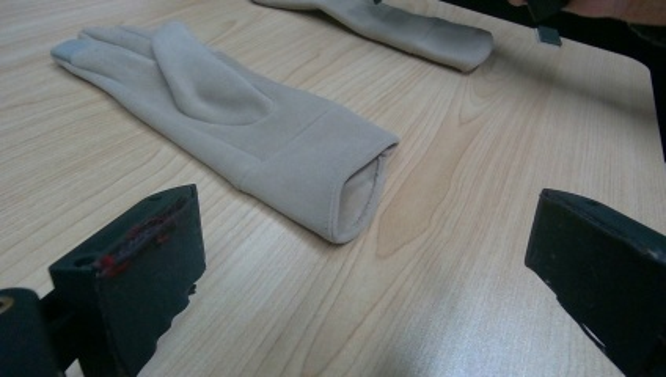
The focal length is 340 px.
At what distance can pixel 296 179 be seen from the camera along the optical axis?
0.577 feet

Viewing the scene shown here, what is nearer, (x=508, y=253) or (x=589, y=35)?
(x=508, y=253)

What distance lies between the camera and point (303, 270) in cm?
14.4

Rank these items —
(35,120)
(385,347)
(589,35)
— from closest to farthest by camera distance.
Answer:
(385,347)
(35,120)
(589,35)

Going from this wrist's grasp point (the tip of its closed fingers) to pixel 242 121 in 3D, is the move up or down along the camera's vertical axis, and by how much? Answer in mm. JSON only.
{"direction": "up", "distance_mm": 48}

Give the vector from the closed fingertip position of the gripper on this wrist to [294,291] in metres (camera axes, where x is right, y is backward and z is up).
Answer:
(-0.025, -0.024, -0.034)

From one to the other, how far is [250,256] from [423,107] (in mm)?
164

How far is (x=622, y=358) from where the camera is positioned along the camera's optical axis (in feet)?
0.213

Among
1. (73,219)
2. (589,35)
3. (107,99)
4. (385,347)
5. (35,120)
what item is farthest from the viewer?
(589,35)

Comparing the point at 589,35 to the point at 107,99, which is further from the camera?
the point at 589,35

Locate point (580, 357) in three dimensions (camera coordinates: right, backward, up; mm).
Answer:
(96, -131, -65)

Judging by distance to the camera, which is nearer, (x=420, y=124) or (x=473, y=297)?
(x=473, y=297)

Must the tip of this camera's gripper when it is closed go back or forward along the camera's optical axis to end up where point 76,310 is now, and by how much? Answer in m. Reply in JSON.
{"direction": "back", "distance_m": 0.056}

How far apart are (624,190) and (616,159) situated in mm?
32

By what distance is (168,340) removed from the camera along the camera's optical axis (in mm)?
120

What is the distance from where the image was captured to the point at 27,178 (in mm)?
163

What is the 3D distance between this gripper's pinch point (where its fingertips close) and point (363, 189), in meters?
0.068

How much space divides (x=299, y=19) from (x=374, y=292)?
28.5 centimetres

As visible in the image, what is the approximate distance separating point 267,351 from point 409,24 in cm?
29.7

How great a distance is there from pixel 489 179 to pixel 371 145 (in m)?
0.071

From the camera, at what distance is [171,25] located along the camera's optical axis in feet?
0.757

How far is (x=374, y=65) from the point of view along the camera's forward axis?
11.00 inches

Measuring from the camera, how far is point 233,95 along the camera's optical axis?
208mm

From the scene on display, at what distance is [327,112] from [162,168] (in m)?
0.101

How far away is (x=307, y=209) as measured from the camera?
0.161m

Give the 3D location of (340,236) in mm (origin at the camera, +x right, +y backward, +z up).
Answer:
(3, -155, -21)

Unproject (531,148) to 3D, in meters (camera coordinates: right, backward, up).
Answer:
(0.130, -0.223, 0.027)
